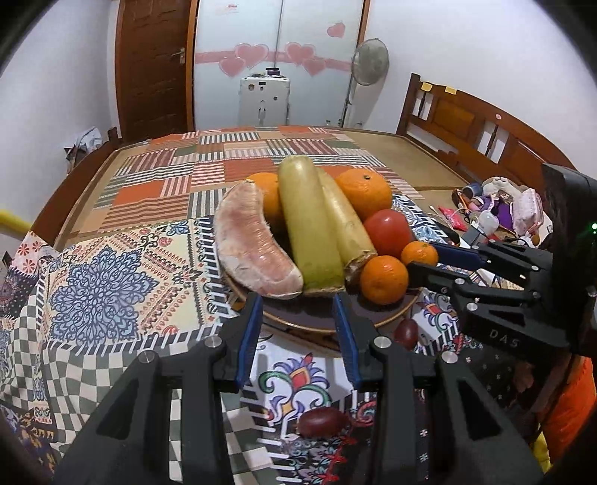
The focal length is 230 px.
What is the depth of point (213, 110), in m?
1.652
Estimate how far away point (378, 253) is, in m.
0.187
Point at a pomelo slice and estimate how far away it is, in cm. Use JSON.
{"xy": [250, 254], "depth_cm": 15.9}
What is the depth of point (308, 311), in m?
0.158
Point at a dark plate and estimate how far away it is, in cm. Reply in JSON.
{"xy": [310, 317], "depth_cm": 15.2}
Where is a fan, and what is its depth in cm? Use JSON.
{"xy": [369, 62], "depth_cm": 126.2}
